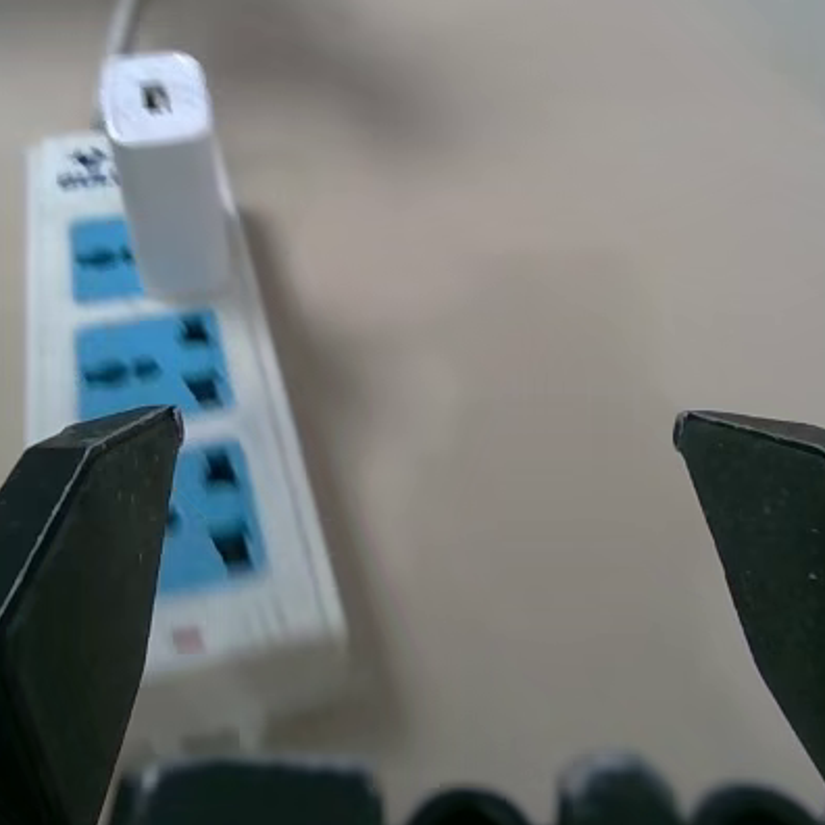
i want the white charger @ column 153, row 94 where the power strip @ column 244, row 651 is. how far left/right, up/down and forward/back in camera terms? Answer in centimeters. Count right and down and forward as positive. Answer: (2.5, 10.7, -3.5)
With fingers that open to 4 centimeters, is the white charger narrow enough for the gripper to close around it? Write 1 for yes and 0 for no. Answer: 1
